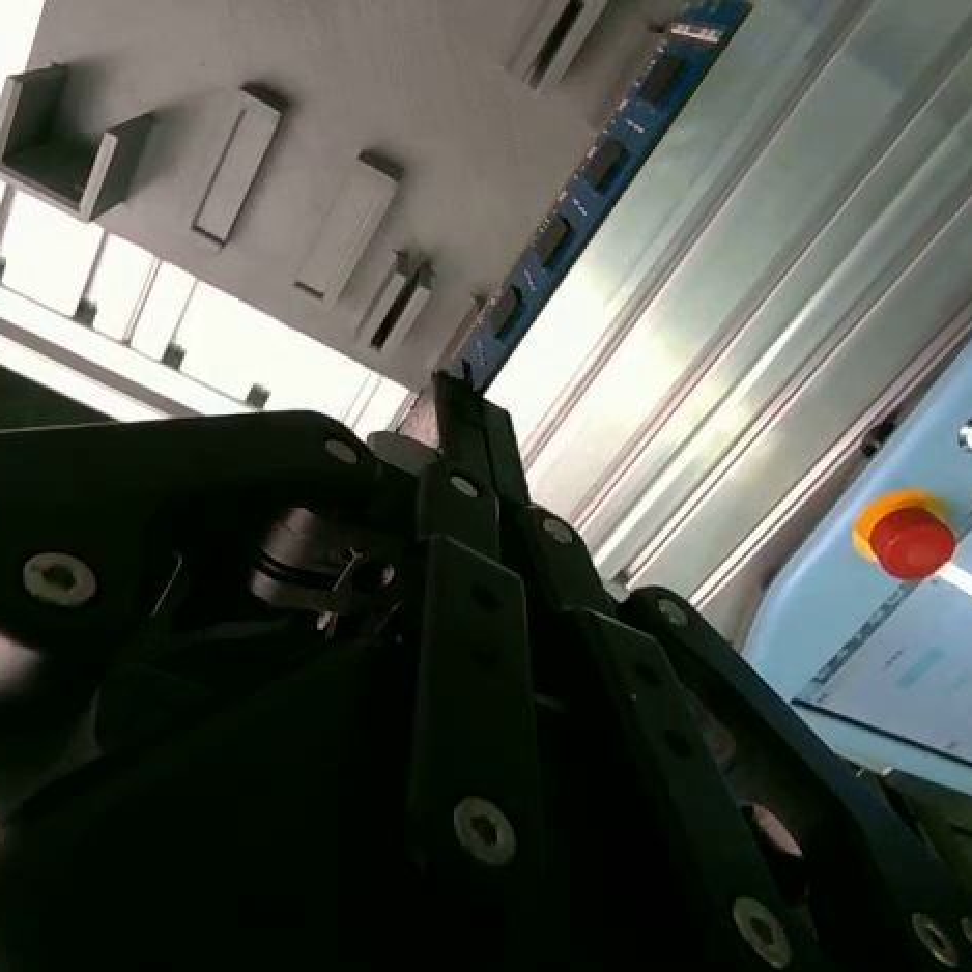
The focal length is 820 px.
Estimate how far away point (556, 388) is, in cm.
35.5
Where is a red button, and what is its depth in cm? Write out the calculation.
Location: (912, 544)
Endpoints: (884, 516), (938, 570)
Size in the image = sqrt((938 - 884)**2 + (570 - 516)**2) = 76 px
Actual size ~ 3.0 cm
Depth = focal length * actual size / size in the image = 820 * 3.0 / 76 = 32.4 cm
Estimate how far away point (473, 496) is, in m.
0.122
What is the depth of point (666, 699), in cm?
9.2
